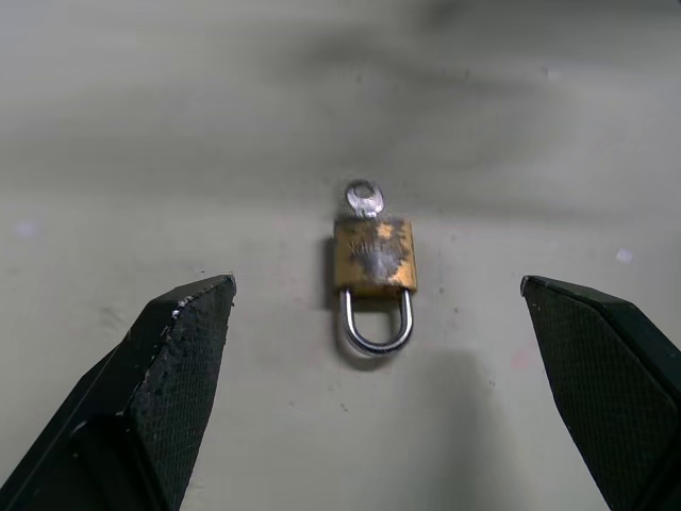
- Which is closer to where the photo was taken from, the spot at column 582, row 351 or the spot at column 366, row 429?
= spot at column 582, row 351
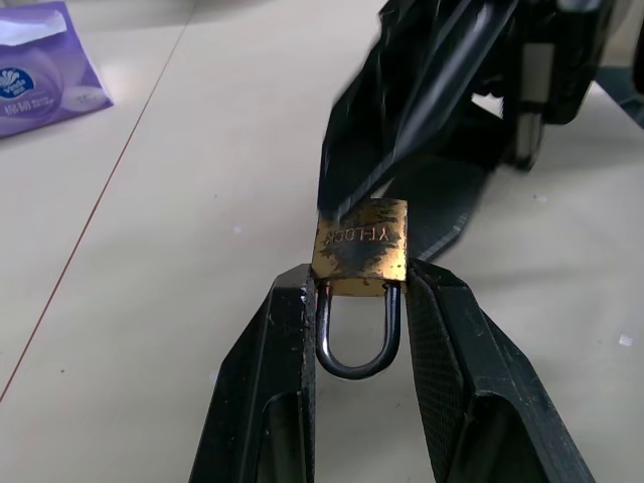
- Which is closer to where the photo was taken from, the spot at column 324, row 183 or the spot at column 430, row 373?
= spot at column 430, row 373
